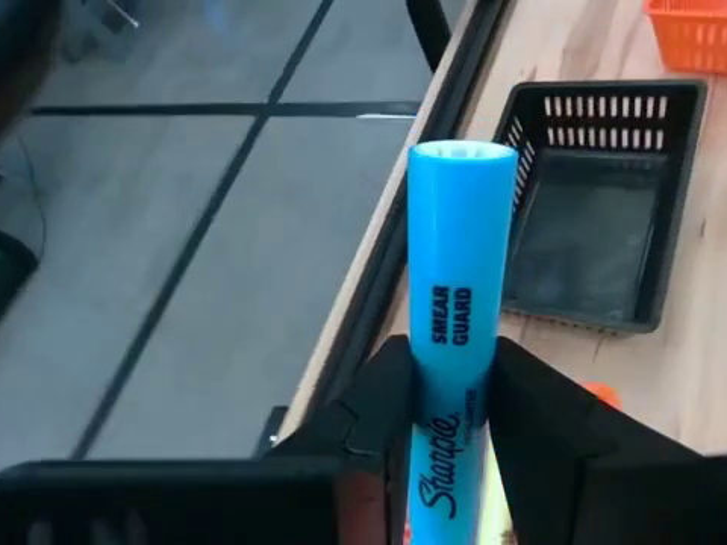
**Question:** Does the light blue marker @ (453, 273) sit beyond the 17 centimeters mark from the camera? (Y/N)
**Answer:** N

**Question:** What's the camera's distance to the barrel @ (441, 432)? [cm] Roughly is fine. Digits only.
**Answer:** 9

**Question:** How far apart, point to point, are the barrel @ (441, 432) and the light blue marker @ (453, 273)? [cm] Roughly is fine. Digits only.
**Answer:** 3

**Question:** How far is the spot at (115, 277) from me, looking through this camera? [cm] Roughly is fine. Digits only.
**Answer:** 202

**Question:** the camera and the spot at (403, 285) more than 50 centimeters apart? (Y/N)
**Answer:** N

